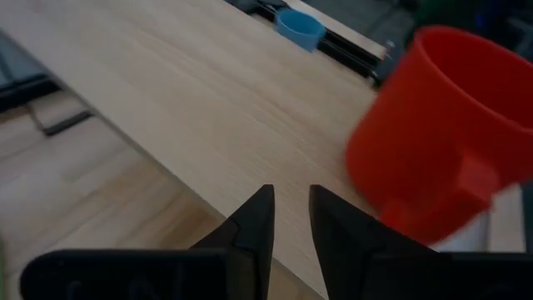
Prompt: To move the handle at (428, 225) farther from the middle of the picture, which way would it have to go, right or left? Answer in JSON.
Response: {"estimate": "right"}

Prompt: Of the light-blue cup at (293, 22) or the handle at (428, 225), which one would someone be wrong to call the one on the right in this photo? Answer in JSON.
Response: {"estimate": "the light-blue cup"}

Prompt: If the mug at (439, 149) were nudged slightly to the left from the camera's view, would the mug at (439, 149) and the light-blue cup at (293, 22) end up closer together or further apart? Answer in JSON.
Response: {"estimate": "closer together"}

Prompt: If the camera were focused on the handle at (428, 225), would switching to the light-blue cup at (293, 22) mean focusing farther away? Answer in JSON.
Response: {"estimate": "yes"}

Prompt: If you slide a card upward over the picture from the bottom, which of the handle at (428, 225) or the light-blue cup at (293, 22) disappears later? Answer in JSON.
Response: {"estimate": "the light-blue cup"}

